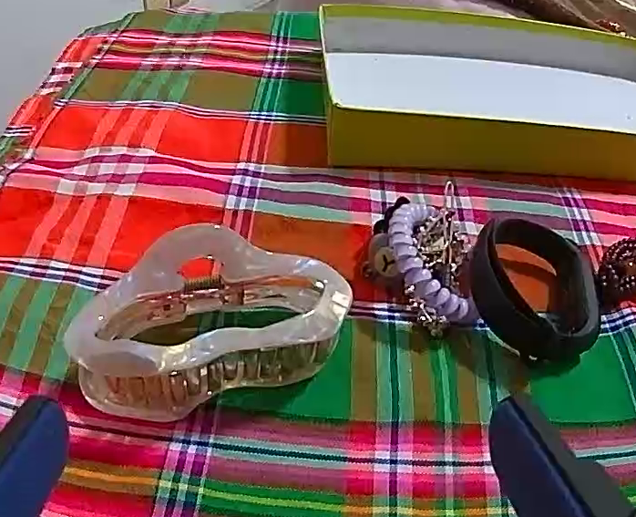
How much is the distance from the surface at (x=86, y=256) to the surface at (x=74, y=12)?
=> As the crow flies, the surface at (x=86, y=256) to the surface at (x=74, y=12) is 94.4 cm.
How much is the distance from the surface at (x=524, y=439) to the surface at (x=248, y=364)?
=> As the crow flies, the surface at (x=524, y=439) to the surface at (x=248, y=364) is 9.6 cm.
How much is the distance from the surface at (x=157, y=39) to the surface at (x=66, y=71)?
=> As the crow flies, the surface at (x=157, y=39) to the surface at (x=66, y=71) is 7.2 cm.
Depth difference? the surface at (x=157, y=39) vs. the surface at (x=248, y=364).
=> The camera's distance to the surface at (x=157, y=39) is greater than its distance to the surface at (x=248, y=364) by 20.6 cm.
